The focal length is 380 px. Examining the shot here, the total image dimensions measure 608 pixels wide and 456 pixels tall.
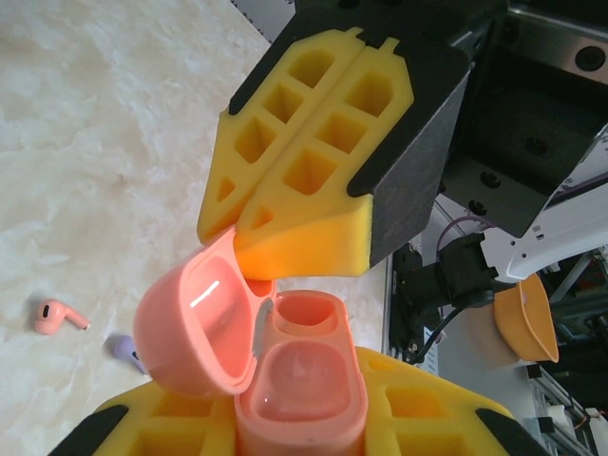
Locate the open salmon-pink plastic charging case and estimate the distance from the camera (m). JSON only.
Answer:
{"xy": [304, 380], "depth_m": 0.069}

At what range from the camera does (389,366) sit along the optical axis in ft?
0.25

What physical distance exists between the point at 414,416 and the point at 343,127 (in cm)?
6.3

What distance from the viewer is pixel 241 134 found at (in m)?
0.10

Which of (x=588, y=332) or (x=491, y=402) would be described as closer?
(x=491, y=402)

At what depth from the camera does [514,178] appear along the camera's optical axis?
110mm

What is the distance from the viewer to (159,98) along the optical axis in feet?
1.24

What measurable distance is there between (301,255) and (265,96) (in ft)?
0.14

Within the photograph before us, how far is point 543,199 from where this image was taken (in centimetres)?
10.7

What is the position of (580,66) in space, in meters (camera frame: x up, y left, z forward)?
(0.039, -0.067, 0.088)

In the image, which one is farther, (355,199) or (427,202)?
(427,202)

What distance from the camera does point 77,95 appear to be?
1.031ft

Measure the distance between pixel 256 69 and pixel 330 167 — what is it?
38mm

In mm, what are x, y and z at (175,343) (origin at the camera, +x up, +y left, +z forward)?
(-16, 17, 53)

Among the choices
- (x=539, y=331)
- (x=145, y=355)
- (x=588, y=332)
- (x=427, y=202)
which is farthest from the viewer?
(x=588, y=332)

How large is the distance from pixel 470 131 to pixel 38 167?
11.34 inches

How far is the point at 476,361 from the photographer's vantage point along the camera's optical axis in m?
0.66

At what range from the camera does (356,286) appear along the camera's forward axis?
489mm
